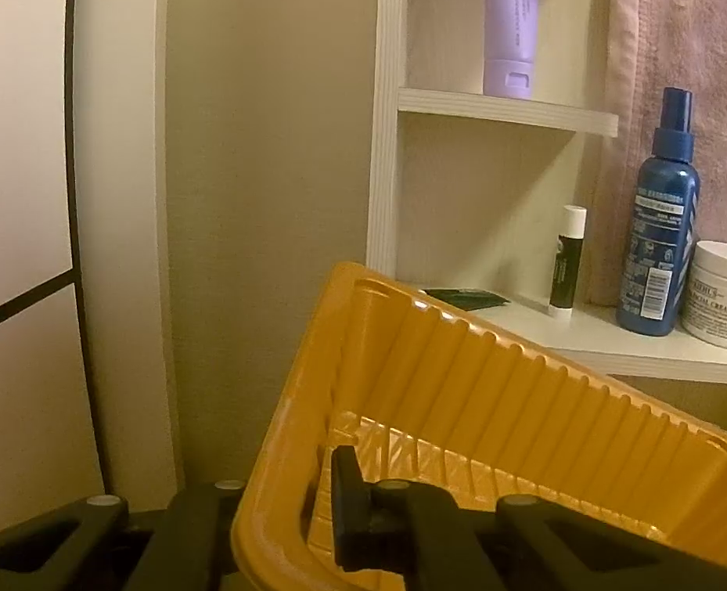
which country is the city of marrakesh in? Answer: marrakesh is in morocco.
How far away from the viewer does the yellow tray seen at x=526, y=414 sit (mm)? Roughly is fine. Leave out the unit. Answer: 279
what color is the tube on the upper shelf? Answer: the tube up there is light purple.
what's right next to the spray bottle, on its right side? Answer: a white jar
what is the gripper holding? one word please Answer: tray
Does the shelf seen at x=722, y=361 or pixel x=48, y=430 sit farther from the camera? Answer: pixel x=48, y=430
